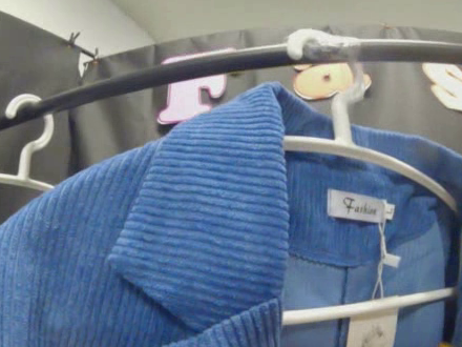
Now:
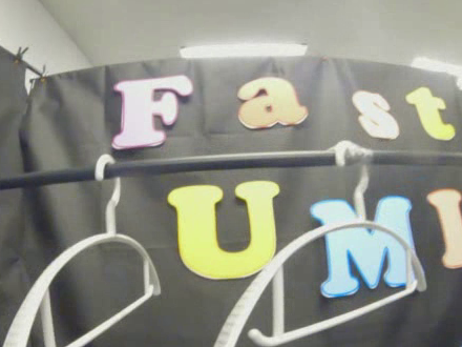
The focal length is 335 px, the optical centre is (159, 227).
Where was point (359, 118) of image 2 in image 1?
[432, 87]
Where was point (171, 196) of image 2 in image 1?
hidden
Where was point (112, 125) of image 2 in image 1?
[159, 101]
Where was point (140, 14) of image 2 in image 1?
[209, 0]
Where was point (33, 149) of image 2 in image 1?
[81, 129]
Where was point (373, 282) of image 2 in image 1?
hidden
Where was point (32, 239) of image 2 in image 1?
hidden
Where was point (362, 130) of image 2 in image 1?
[437, 101]
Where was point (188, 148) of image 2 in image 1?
hidden
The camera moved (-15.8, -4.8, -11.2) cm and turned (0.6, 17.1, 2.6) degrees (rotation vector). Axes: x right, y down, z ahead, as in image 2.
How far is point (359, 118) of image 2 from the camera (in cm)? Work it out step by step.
Same point in image 1: (432, 87)
Lens distortion: too large to triangulate
Depth by eye ≈ 92.8 cm
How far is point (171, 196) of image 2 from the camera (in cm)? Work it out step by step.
Same point in image 1: hidden, so can't triangulate
Depth by eye ≈ 100.0 cm
